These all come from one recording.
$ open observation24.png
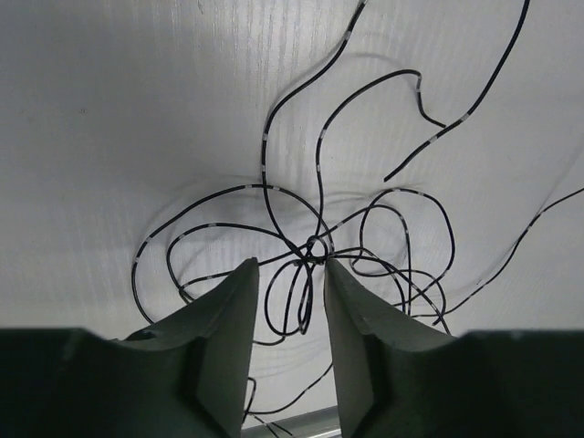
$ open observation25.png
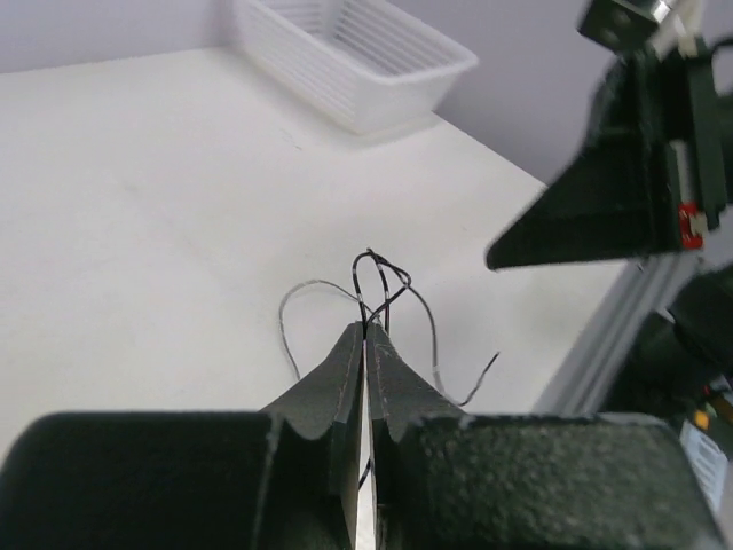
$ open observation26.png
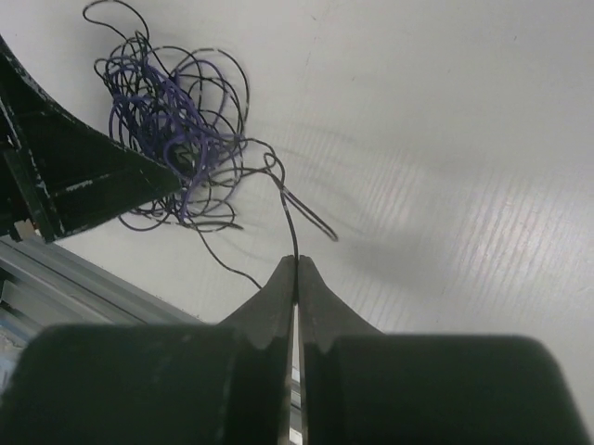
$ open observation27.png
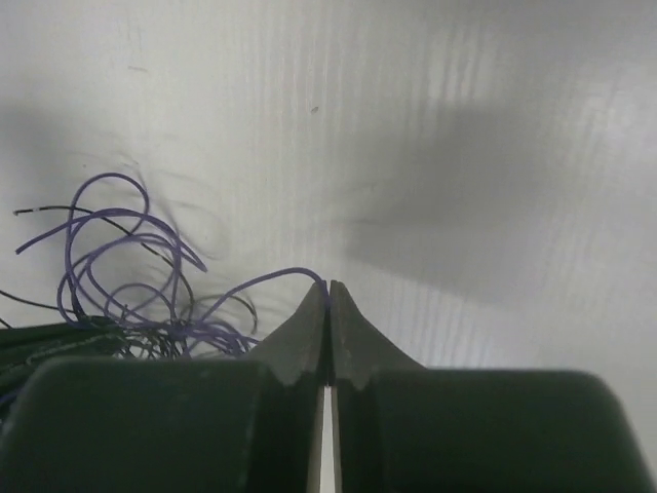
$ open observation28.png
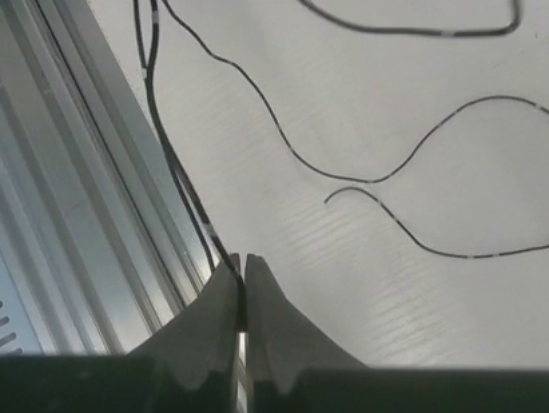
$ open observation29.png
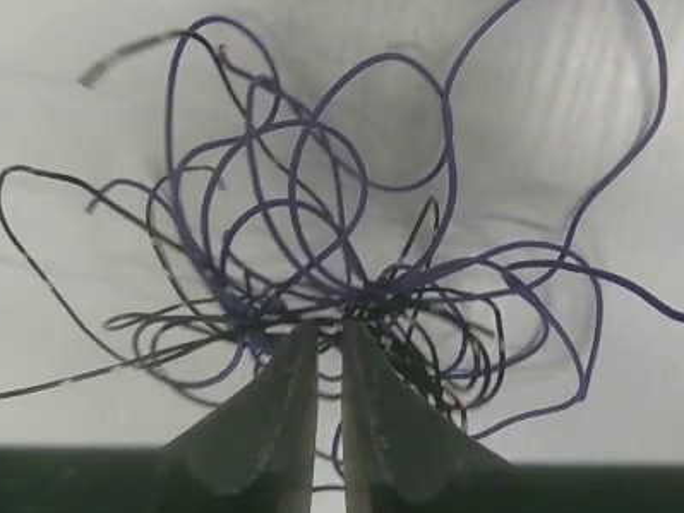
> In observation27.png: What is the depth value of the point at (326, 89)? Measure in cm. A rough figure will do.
16 cm
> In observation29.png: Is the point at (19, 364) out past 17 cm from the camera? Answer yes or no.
yes
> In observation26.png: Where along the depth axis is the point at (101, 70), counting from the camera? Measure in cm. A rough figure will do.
30 cm
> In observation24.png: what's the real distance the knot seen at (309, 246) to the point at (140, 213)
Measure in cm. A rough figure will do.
8 cm
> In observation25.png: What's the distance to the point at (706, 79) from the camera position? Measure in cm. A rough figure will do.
20 cm
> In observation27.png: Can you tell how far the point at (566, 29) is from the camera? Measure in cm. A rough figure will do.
12 cm
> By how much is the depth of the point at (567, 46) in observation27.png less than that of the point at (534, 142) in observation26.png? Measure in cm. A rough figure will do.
9 cm
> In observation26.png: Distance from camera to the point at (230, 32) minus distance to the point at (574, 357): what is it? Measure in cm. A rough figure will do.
6 cm
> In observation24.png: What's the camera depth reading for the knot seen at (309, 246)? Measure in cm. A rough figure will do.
18 cm
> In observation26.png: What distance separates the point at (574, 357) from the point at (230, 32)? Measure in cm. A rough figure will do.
31 cm
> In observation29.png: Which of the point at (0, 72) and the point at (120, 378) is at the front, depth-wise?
the point at (0, 72)
